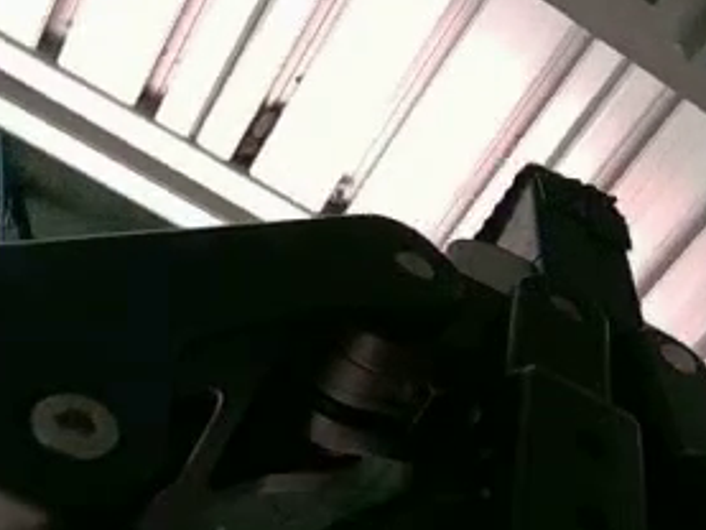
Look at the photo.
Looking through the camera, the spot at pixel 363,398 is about 10.8 centimetres away.
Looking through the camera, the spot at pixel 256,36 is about 37.7 centimetres away.
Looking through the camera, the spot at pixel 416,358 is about 10.9 centimetres away.
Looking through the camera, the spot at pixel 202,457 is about 9.7 centimetres away.
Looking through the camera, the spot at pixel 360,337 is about 10.6 centimetres away.
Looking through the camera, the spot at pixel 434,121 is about 38.0 centimetres away.
